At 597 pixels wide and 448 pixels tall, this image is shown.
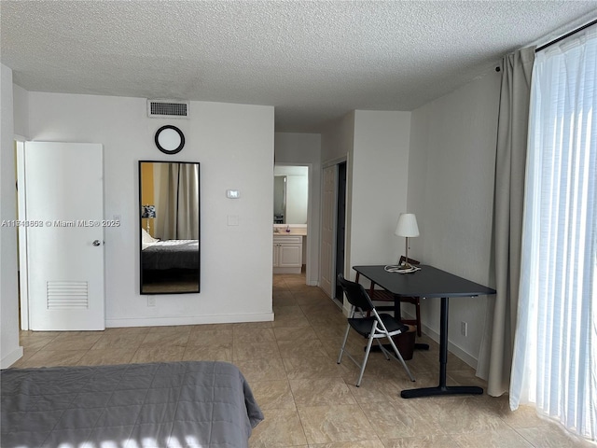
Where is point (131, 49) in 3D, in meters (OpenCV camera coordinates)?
(-1.24, -1.29, 2.82)

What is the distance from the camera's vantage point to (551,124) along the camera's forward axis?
2479 millimetres

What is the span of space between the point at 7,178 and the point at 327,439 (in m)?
3.27

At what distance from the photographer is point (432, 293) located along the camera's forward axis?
2.82 metres

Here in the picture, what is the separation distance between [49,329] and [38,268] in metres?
0.67

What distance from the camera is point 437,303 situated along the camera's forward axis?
404cm

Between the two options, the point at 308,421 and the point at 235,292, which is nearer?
the point at 308,421

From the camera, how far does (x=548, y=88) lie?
2.49 meters

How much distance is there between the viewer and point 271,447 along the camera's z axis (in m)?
2.26

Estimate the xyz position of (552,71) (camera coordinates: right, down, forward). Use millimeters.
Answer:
(1654, -992, 2473)

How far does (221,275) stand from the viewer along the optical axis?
4504mm

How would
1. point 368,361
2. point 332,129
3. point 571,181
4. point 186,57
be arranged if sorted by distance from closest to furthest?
point 571,181, point 186,57, point 368,361, point 332,129

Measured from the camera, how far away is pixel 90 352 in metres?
3.59

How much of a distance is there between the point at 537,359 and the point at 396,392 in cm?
101

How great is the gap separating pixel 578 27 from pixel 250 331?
3.81 metres

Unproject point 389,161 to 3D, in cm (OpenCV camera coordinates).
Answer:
(112, -76, 468)

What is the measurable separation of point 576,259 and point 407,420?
4.89 ft

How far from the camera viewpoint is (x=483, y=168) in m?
3.27

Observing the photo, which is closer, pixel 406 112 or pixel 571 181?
pixel 571 181

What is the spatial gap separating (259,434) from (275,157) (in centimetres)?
449

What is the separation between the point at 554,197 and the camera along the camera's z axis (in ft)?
8.11

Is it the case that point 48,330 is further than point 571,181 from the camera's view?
Yes

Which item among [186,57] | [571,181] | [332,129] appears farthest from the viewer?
[332,129]
